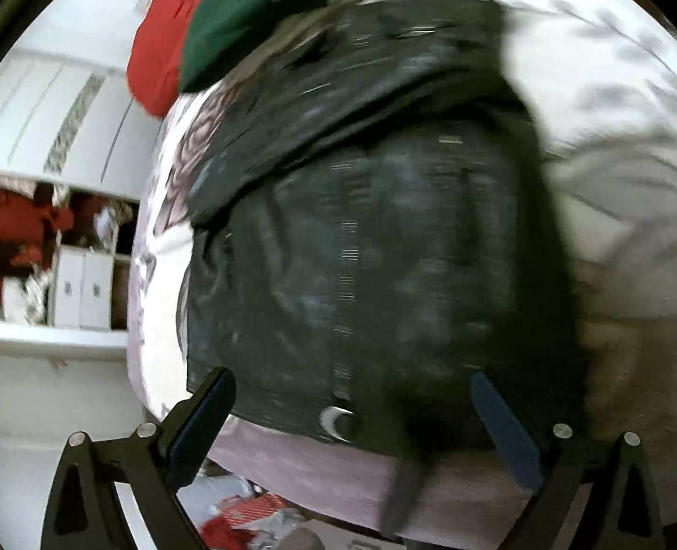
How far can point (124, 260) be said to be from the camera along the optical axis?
138.8 cm

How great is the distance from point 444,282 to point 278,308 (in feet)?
0.520

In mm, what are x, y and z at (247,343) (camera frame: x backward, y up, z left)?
(-297, -73, 98)

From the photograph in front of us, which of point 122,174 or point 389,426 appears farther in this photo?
point 122,174

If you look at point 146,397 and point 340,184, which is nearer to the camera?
point 340,184

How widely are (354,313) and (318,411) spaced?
9.8cm

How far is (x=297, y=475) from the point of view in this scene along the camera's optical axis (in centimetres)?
27.4

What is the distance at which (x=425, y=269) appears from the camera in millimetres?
185

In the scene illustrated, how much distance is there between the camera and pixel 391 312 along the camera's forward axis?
19.9 cm

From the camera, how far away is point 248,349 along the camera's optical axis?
0.973ft

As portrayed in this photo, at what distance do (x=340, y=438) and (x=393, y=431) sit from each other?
5.5 cm

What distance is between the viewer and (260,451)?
1.004ft

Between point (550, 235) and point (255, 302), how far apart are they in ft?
0.880

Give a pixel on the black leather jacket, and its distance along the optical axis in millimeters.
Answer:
[373,247], 218 millimeters

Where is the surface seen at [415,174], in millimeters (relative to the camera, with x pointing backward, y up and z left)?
(-186, 69, -52)

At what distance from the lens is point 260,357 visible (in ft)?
0.935

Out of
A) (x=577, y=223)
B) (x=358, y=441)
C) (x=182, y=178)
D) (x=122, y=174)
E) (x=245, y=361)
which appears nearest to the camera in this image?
(x=577, y=223)

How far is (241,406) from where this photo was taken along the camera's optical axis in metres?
0.299
